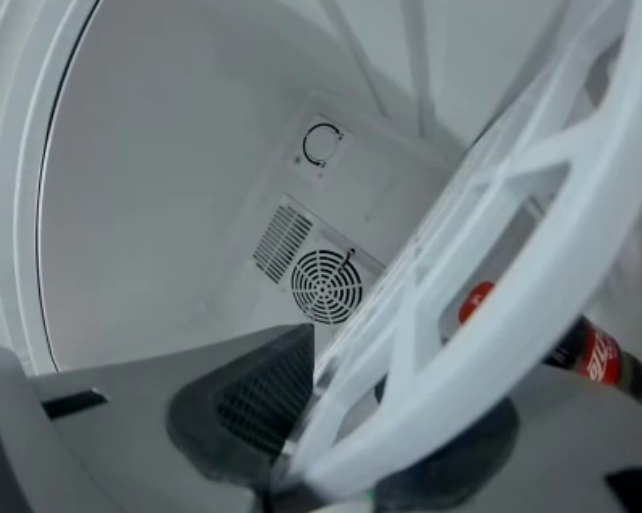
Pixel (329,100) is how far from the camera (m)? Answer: ~0.218 m
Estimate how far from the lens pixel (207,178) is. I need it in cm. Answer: ~21.0 cm
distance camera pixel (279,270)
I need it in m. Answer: ~0.286 m
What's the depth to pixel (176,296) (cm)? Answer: ~28.5 cm
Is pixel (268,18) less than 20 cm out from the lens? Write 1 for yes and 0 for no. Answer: 1
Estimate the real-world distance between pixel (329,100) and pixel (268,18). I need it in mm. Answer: ~126 mm
